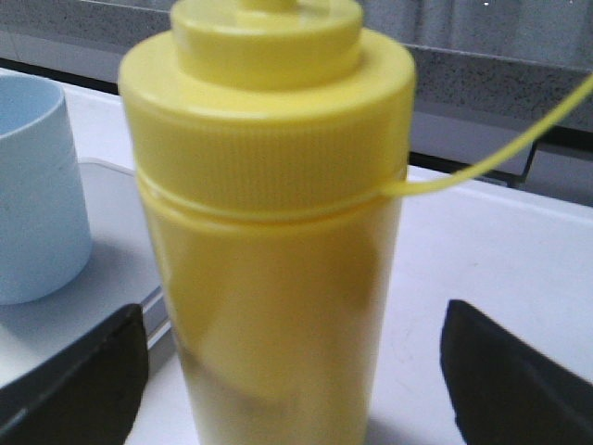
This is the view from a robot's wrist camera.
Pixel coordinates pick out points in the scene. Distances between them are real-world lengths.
Q1. What distance is there between point (545,233) and point (275,401)?
A1. 0.260 m

Q2. What distance is there between point (370,415) and point (551,75)?
A2. 0.239 m

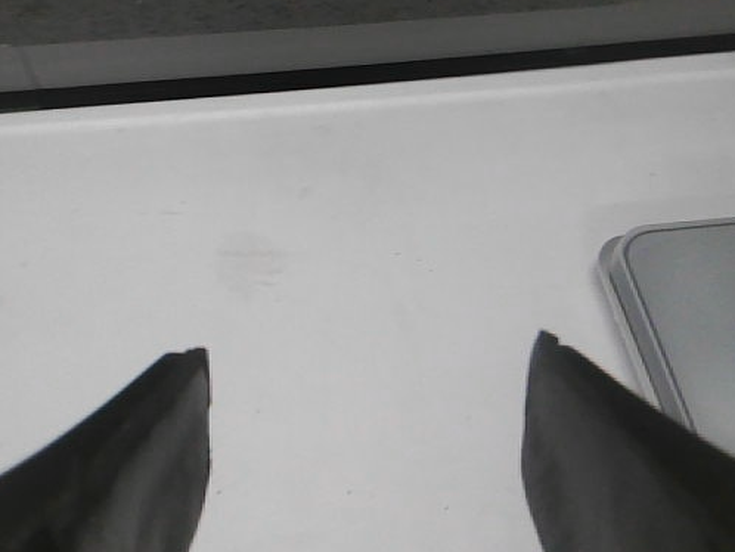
Q3. What distance is there between point (328,160) and point (210,112)?
A3. 0.085 m

Q4. What distance is there between point (511,197) and point (614,309)?
A4. 0.095 m

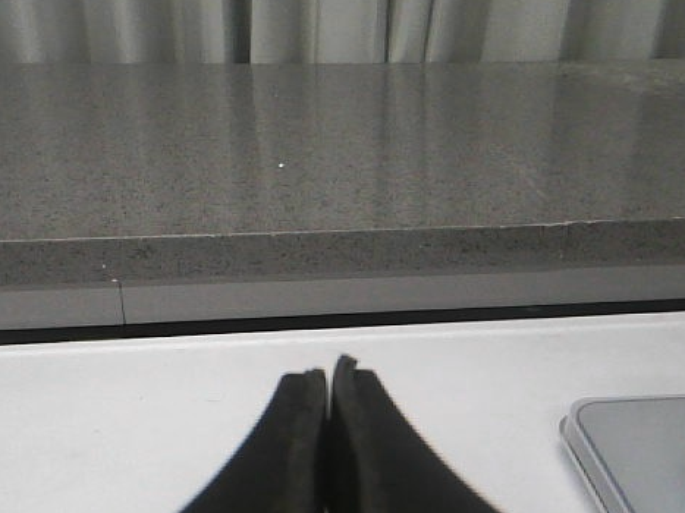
Q5. What distance is there between point (647,485) and point (255,456)?
A5. 0.399 m

Q6. What distance is there between point (97,5) and point (91,418)?
A6. 0.778 m

